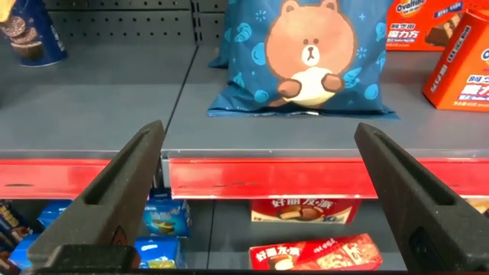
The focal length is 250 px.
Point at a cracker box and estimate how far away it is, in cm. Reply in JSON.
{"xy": [308, 210], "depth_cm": 60.7}
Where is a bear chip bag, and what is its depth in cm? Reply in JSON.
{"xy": [308, 53], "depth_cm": 23.8}
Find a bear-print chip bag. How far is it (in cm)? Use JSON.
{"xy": [219, 63], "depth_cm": 38.0}
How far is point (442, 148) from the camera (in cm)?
23.9
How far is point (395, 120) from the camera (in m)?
0.276
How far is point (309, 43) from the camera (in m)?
0.236
